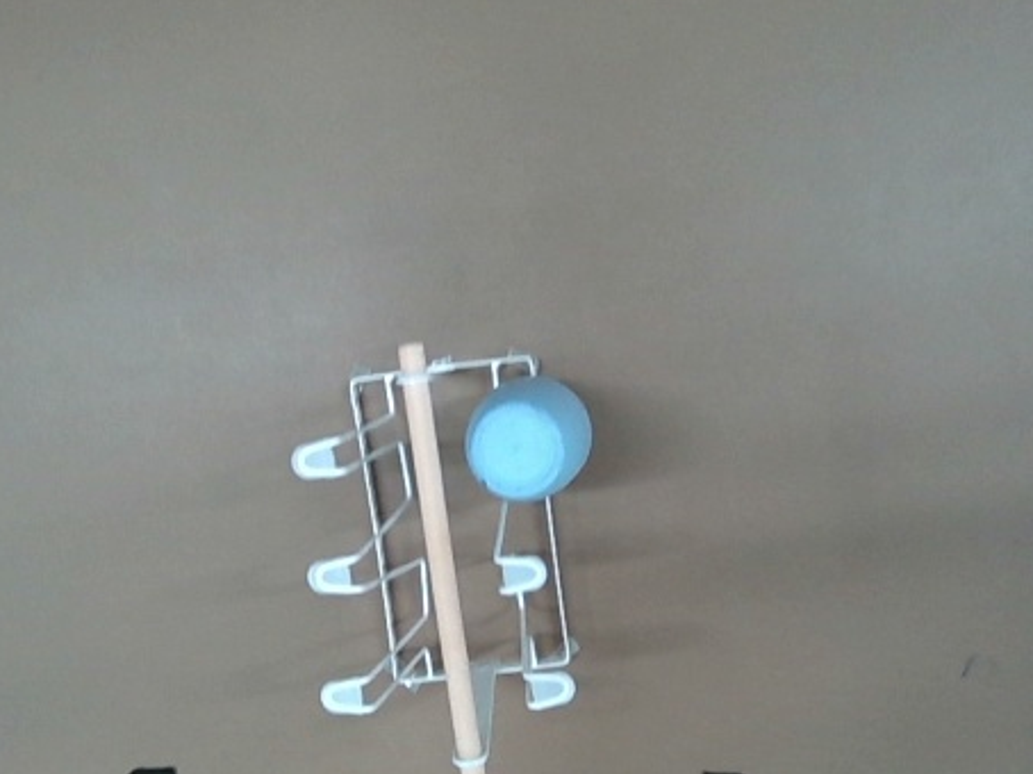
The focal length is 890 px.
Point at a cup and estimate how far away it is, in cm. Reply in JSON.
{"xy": [529, 440], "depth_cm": 48.2}
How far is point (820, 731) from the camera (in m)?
0.671
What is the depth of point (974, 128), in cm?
60.4
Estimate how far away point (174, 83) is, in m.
0.620
